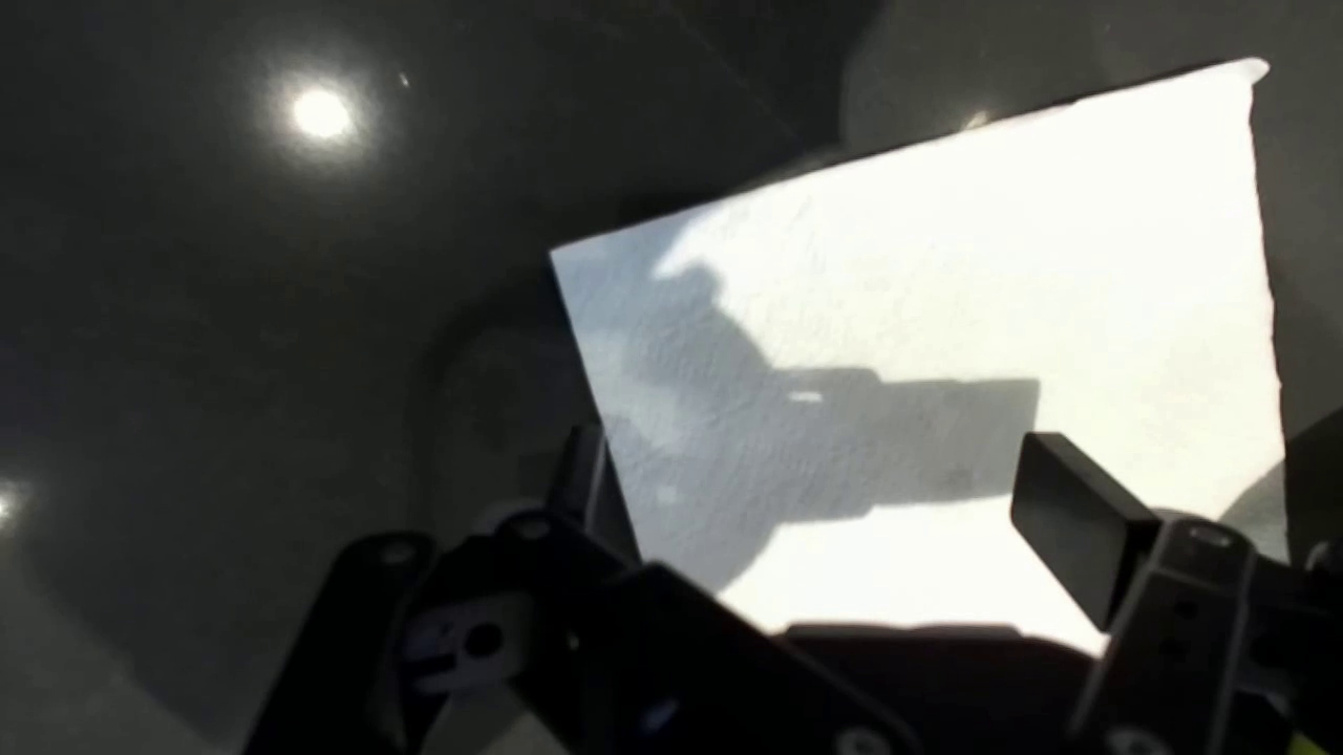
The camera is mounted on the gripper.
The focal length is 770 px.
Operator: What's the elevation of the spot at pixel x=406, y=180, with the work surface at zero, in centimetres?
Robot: 0.0 cm
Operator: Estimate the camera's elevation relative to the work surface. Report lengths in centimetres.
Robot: 16.9 cm
